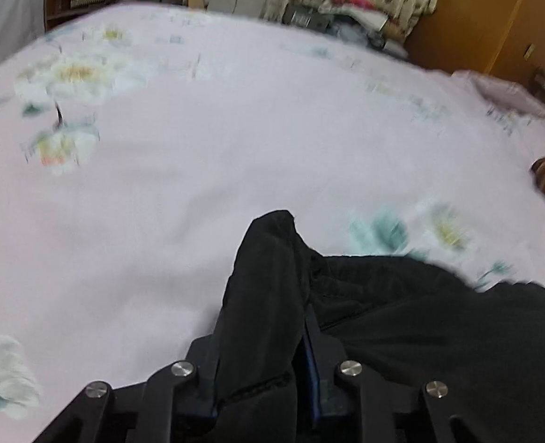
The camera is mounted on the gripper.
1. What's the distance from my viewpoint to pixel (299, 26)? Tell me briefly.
Estimated at 125.2 cm.
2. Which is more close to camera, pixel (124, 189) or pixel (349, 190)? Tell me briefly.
Pixel (124, 189) is closer to the camera.
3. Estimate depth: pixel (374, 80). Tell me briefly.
60.5 cm.
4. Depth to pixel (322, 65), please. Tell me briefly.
It's 55.8 cm away.
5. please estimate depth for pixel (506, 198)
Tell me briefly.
Around 42.9 cm.
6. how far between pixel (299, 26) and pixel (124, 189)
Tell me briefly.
About 146.6 cm apart.
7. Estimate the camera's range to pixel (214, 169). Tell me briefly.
Looks like 25.2 cm.
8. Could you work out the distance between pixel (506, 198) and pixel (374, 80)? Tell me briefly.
Just about 40.2 cm.
